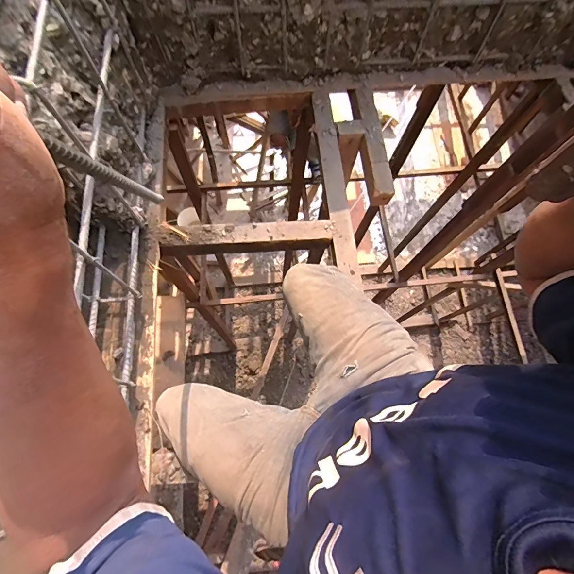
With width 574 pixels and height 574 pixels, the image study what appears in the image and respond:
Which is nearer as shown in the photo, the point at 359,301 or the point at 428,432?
the point at 428,432

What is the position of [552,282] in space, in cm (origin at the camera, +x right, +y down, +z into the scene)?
(23.8, -0.4, 30.2)

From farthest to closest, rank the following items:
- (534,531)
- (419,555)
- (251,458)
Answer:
(251,458) → (419,555) → (534,531)

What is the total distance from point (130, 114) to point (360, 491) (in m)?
0.819

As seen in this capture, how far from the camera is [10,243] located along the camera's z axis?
0.416ft

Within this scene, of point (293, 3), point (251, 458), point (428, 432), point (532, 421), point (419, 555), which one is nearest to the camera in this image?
point (419, 555)

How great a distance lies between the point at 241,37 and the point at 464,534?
37.04 inches

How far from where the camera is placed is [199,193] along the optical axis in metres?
1.971

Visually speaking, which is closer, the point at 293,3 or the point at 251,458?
the point at 251,458

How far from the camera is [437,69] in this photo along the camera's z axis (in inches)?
35.95

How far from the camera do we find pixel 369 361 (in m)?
0.572

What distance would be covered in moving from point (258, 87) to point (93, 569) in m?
0.993

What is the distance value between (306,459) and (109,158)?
2.097 ft

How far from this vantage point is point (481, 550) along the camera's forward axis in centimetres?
16.2

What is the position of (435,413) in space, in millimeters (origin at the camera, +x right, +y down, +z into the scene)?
(114, 96, 256)

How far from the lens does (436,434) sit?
0.796 ft

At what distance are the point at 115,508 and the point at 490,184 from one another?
52.33 inches

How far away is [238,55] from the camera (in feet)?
2.653

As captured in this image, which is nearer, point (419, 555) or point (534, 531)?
point (534, 531)

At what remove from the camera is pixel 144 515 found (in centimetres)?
24.0

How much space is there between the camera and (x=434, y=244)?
164.5cm

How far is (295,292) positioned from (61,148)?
52.8 cm

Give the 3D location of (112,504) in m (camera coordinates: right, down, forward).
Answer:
(-0.120, 0.150, 0.231)
